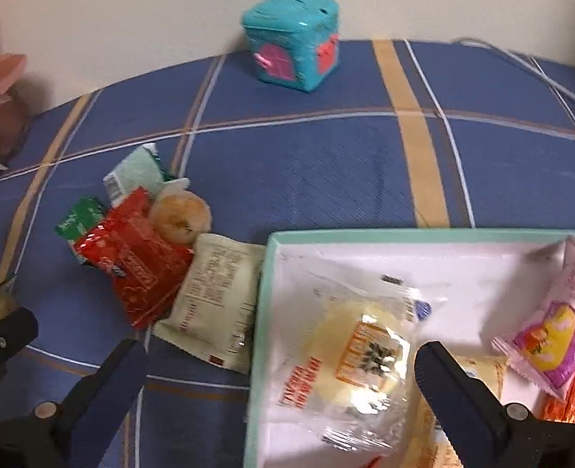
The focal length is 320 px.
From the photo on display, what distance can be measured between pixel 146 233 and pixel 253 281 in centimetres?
7.9

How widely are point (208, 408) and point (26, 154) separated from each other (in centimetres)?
46.2

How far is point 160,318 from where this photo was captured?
21.3 cm

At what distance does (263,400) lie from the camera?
6.01 inches

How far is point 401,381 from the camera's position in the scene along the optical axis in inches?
5.44

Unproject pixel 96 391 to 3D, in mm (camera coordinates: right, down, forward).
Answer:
(-50, 41, 66)

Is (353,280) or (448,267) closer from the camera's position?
(353,280)

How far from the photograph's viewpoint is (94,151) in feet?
1.042

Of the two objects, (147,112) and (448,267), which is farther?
(147,112)

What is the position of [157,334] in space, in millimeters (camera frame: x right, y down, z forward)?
(-83, 64, 187)

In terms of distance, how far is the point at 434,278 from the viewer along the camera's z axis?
0.642 feet

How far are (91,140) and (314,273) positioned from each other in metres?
0.327

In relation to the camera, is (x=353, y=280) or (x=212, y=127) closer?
(x=353, y=280)

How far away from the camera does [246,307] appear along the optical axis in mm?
192

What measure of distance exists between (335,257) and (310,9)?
22.6 centimetres

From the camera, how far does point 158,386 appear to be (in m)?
0.189

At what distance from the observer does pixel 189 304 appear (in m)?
0.194

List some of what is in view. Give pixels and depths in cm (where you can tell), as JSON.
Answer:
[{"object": "teal toy house", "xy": [293, 41], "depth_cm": 25.2}, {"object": "pink packet", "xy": [562, 329]}, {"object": "orange round snack", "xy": [179, 216], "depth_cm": 22.1}, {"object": "mint-green tray", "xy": [429, 235], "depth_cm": 18.9}, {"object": "clear-wrapped yellow bun", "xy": [359, 353]}]
